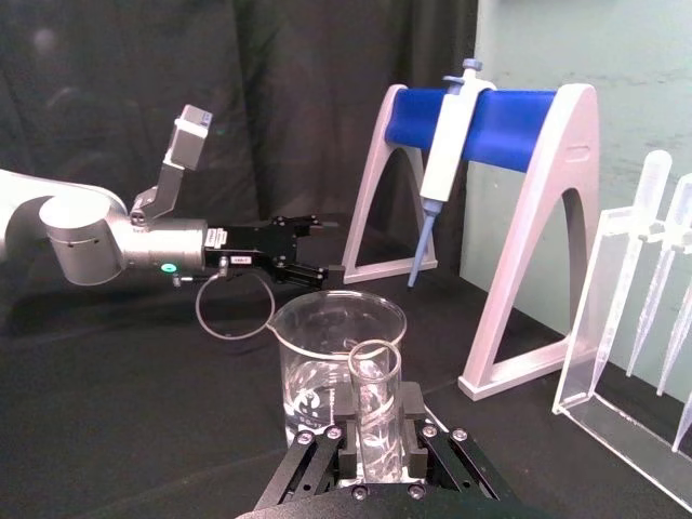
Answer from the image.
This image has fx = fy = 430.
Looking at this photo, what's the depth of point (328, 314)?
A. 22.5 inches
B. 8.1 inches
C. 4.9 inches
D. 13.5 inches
D
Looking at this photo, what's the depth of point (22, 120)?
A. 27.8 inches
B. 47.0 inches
A
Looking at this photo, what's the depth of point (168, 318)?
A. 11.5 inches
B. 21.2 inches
B
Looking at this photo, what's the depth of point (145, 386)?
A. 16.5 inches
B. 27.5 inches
A
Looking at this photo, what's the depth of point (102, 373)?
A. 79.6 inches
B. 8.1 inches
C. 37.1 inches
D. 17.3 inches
D
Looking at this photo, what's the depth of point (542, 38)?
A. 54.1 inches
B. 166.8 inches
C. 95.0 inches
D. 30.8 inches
D
